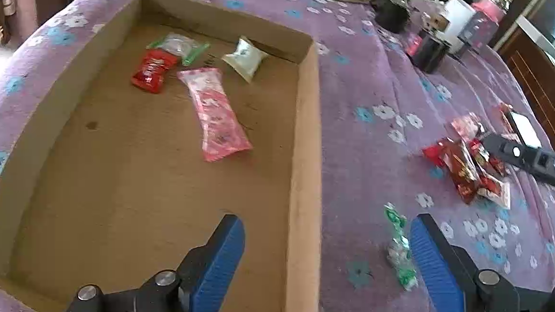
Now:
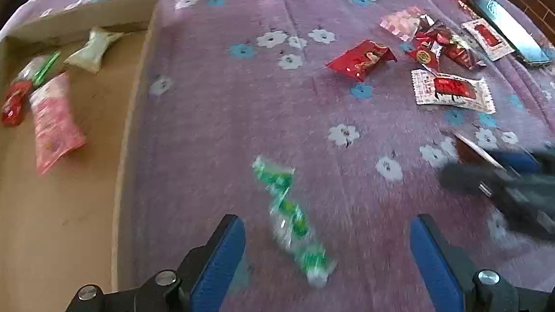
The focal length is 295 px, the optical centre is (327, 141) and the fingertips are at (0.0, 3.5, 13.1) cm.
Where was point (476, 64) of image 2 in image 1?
[505, 171]
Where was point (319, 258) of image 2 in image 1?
[414, 275]
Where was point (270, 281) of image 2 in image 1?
[379, 284]
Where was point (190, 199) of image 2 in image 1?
[334, 219]
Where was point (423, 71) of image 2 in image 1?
[472, 168]
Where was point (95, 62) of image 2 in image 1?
[249, 73]
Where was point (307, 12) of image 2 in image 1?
[405, 95]
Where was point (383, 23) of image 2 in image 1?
[454, 123]
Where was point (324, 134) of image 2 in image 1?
[415, 197]
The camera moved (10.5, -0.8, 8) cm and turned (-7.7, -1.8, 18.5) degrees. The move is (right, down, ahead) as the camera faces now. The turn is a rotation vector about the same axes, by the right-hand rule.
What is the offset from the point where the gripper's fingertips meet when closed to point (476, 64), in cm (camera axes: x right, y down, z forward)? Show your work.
In image 1: (505, 171)
Lens distortion: too large to triangulate
Depth by eye: about 28.5 cm
Right of the camera: about 16.3 cm
Down from the camera: about -8.4 cm
Offset = (right, down, depth) - fingertips = (16.3, -8.4, 28.5) - (0.0, 3.5, 13.1) = (16.3, -11.9, 15.4) cm
If I closed now, would that point be between the fingertips? no
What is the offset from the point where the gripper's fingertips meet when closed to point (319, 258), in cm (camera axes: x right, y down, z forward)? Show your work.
In image 1: (414, 275)
Lens distortion: too large to triangulate
Depth by eye: about 13.8 cm
Right of the camera: about -0.4 cm
Down from the camera: about 5.8 cm
Offset = (right, down, depth) - fingertips = (-0.4, 5.8, 13.8) - (0.0, 3.5, 13.1) = (-0.4, 2.3, 0.7) cm
If I closed now, would that point be between the fingertips? no
